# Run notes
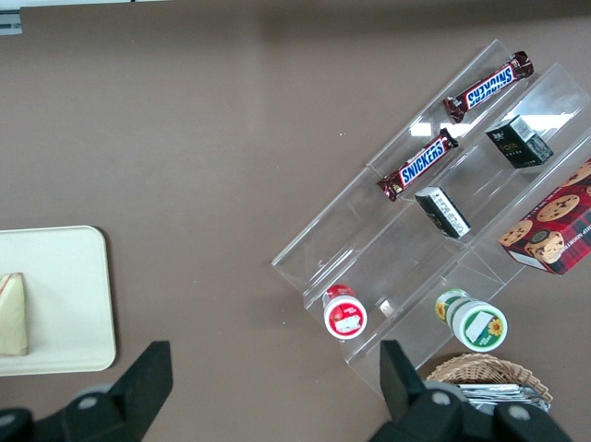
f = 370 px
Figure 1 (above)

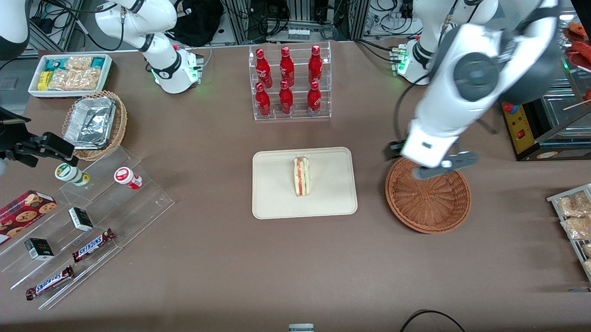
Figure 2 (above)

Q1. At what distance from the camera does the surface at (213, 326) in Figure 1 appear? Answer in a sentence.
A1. From where the picture was taken, the surface at (213, 326) in Figure 1 is about 63.3 cm away.

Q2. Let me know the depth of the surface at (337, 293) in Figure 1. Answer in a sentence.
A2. The surface at (337, 293) in Figure 1 lies at roughly 44.8 cm from the camera.

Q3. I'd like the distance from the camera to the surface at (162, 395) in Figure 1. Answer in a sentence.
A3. The distance between the lens and the surface at (162, 395) in Figure 1 is 13.4 cm.

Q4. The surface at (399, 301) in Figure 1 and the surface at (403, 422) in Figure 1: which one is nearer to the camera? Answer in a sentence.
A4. Between the surface at (399, 301) in Figure 1 and the surface at (403, 422) in Figure 1, the one more in the foreground is the surface at (403, 422) in Figure 1.

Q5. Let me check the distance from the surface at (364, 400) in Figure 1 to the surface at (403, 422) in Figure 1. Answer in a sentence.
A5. The distance from the surface at (364, 400) in Figure 1 to the surface at (403, 422) in Figure 1 is 62.6 cm.

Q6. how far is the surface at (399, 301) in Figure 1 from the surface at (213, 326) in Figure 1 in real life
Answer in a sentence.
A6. In the real scene, the surface at (213, 326) in Figure 1 and the surface at (399, 301) in Figure 1 are separated by 31.9 cm, point to point.

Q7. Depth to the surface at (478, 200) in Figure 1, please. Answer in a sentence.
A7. The surface at (478, 200) in Figure 1 is at a depth of 60.5 cm.

